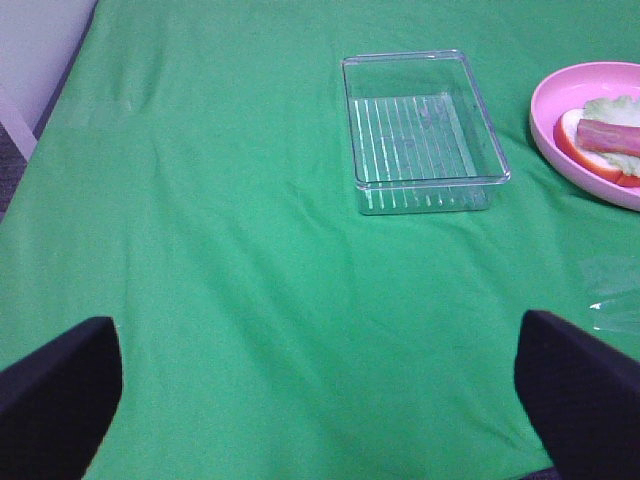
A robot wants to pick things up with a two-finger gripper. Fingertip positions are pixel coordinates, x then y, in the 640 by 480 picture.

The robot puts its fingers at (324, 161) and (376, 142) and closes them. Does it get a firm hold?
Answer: Yes

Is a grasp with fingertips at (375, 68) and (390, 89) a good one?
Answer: Yes

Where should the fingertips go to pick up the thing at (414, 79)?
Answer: [[448, 121], [496, 119]]

